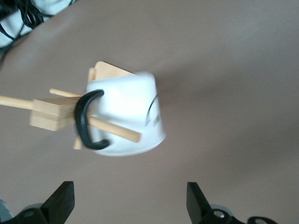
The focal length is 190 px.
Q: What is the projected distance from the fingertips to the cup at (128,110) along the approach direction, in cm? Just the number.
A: 6.2
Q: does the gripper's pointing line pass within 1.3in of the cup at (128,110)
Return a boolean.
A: False
